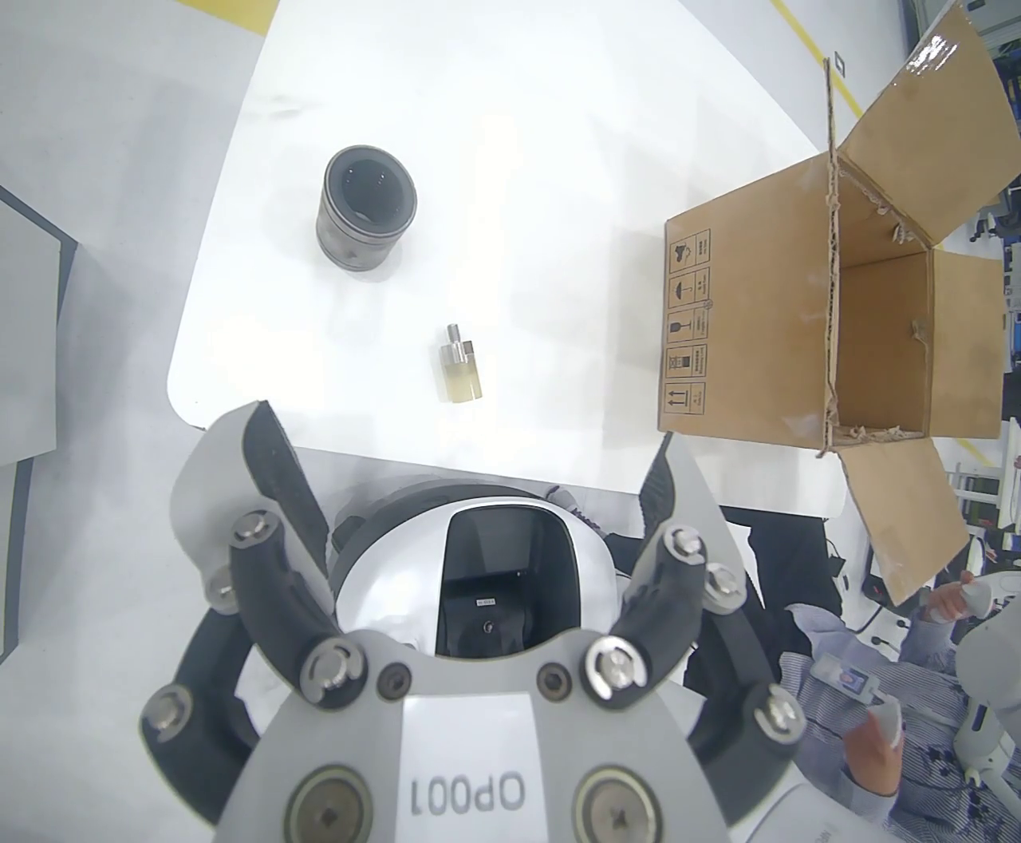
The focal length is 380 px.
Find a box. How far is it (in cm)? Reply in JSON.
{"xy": [817, 320], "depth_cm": 27.8}
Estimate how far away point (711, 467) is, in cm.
47.7
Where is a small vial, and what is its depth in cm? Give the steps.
Pixel: (455, 355)
Edges: (451, 324), (466, 401)
Apparent size = sqrt((466 - 451)^2 + (401 - 324)^2) = 78 px
True size: about 6.0 cm
Distance from the camera = focal length * true size / apparent size = 380 * 6.0 / 78 = 29.2 cm
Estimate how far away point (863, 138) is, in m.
0.272
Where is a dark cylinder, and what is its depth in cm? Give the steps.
Pixel: (370, 200)
Edges: (319, 201), (413, 217)
Apparent size = sqrt((413 - 319)^2 + (217 - 201)^2) = 95 px
True size: about 5.1 cm
Distance from the camera = focal length * true size / apparent size = 380 * 5.1 / 95 = 20.4 cm
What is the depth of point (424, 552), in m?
0.632
